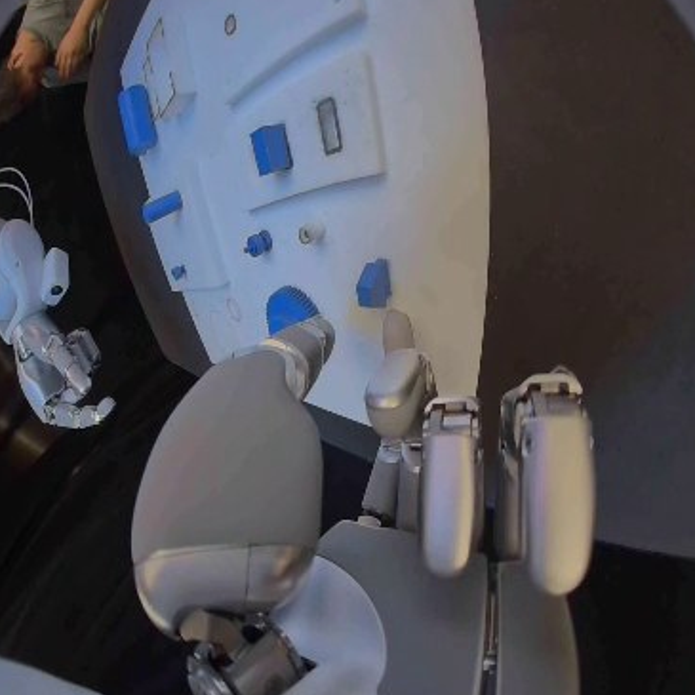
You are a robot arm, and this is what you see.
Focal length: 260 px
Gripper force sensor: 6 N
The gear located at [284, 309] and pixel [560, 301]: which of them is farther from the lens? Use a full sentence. Of the gear located at [284, 309] and pixel [560, 301], the more remote from the camera is the gear located at [284, 309].
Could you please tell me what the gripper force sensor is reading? 6 N
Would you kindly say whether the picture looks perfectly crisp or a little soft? A little soft
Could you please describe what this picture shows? A silver-grey robotic hand reaches over a white board holding various blue pieces, with another robotic hand and part of a person visible on the left.
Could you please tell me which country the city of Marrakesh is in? Morocco
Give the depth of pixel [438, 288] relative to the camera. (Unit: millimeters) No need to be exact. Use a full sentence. Relative to the camera, pixel [438, 288] sits at a depth of 149 mm.
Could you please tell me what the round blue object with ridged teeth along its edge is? A blue gear
